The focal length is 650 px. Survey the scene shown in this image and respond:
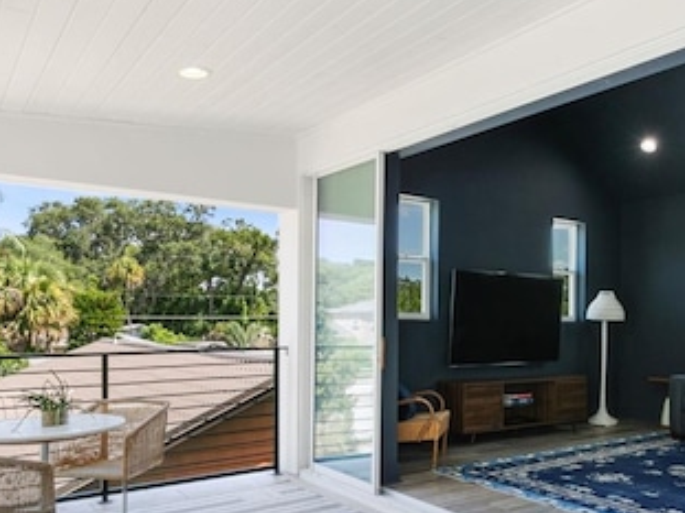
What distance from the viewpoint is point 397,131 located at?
4204mm

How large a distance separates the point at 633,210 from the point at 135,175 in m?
6.05

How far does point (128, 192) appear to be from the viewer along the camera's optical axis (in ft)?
15.4

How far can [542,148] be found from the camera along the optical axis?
23.8 feet

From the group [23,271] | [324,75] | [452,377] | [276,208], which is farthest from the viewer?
[23,271]

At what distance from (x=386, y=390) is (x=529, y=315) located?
269 cm

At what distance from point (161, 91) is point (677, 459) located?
4.93m

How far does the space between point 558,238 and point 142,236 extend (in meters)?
7.58

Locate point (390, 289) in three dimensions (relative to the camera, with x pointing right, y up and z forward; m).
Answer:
(0.36, -0.25, 4.61)

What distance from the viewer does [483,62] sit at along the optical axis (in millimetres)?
3544

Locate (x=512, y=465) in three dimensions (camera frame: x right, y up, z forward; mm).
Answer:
(1406, -1732, 5131)

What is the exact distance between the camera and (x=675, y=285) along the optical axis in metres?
7.45

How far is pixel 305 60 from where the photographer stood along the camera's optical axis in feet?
12.1

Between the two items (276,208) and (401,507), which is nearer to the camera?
(401,507)

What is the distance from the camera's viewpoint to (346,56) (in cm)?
361

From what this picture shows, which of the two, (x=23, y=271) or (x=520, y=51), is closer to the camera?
(x=520, y=51)

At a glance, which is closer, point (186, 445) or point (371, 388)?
point (371, 388)

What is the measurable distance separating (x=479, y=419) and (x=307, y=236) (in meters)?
2.44

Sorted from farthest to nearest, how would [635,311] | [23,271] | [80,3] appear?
[23,271], [635,311], [80,3]

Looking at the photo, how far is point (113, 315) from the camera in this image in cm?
1135

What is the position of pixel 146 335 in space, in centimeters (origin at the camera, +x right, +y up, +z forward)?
(-334, -141, 1146)

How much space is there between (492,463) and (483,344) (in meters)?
1.45

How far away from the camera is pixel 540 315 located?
6.82 m
